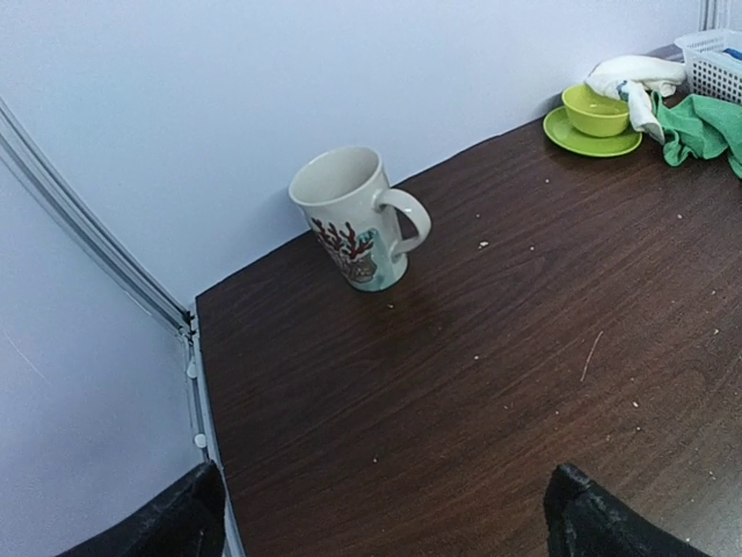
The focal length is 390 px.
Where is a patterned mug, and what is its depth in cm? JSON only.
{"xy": [346, 197], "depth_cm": 32.2}
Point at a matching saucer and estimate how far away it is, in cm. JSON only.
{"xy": [558, 127], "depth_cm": 50.7}
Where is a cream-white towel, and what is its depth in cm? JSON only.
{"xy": [638, 72], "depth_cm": 49.9}
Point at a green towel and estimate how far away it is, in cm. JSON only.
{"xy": [702, 127], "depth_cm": 41.3}
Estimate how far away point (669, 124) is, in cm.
42.9
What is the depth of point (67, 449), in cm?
22.4
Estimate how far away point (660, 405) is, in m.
0.265
